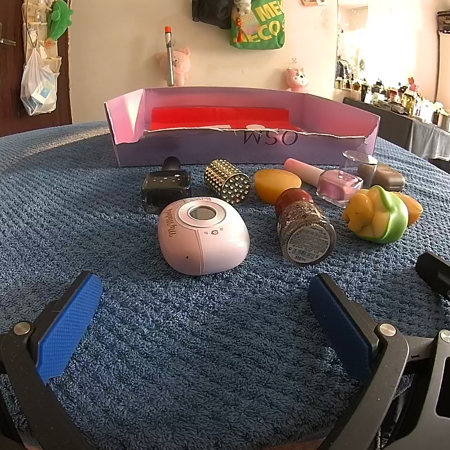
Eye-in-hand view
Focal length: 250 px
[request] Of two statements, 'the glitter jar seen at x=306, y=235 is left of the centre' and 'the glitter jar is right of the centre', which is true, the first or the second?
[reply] the second
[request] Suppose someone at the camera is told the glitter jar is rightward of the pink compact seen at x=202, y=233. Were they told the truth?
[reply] yes
